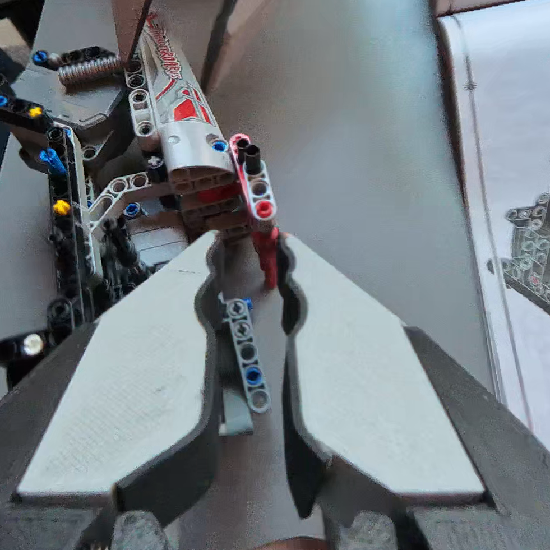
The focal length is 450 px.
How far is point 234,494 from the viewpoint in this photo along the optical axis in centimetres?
16.5

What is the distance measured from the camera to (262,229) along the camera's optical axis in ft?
0.458

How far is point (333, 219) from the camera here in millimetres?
189

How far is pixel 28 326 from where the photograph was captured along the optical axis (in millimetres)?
204

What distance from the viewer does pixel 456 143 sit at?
0.189 metres

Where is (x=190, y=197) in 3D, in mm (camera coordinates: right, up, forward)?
(-30, 27, 156)

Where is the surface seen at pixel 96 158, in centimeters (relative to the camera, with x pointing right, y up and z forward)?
(-6.7, 4.3, 16.5)

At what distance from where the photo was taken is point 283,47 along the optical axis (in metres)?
0.222

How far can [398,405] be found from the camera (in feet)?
0.257

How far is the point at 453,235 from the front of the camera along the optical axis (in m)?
0.178

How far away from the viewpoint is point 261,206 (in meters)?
0.136

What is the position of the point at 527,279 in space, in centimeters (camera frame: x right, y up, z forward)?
(9.0, -0.2, 16.7)
